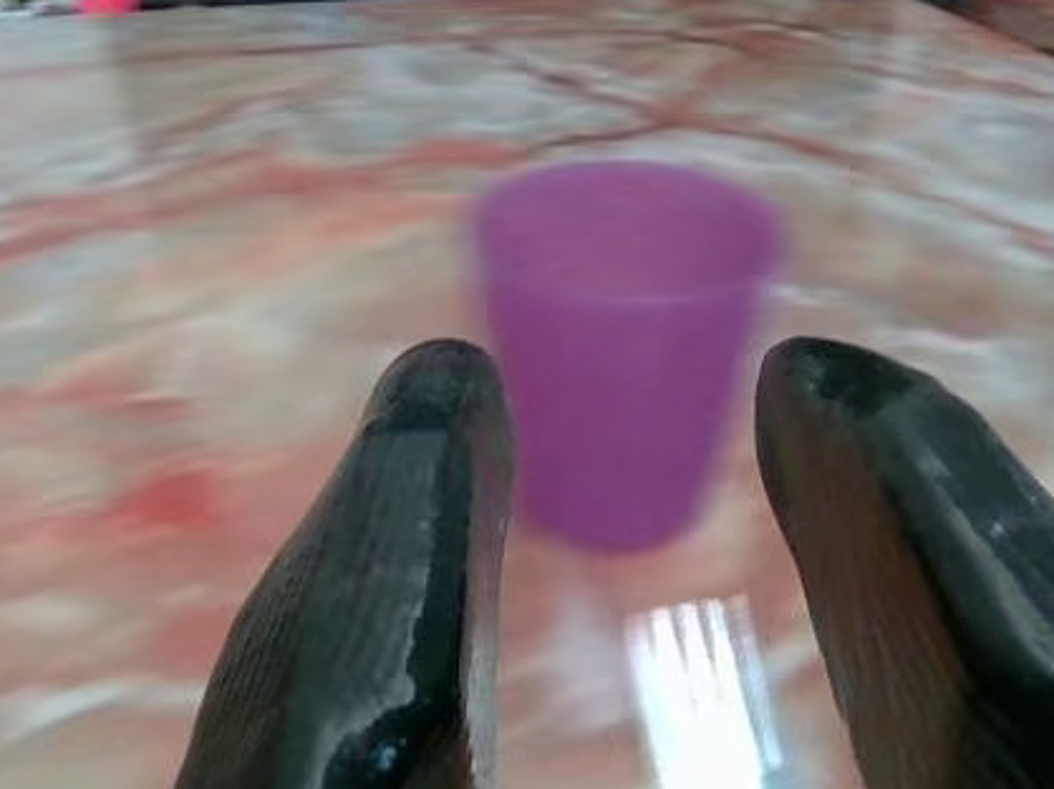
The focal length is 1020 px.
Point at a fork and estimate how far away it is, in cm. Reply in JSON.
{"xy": [709, 712], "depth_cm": 22.0}
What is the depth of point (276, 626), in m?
0.063
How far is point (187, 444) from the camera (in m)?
0.297
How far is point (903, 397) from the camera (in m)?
0.079
